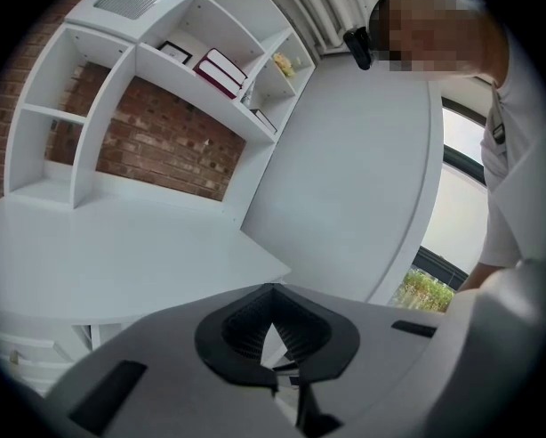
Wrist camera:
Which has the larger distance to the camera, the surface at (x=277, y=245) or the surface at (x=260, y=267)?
That's the surface at (x=277, y=245).
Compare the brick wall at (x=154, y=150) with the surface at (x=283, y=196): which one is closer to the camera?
It looks like the brick wall at (x=154, y=150) is nearer.
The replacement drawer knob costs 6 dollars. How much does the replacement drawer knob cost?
The replacement drawer knob costs 6 dollars.
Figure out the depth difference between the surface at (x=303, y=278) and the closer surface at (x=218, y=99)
Around 443 millimetres, I think.
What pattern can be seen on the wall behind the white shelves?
Brickwork with mortar lines
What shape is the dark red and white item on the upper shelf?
It is rectangular, like a book or a box.
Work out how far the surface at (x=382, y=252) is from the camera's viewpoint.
Maybe 601 millimetres.
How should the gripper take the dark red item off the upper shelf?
Grip it firmly by its sides and slide it out slowly so it doesn't bump the items beside it.
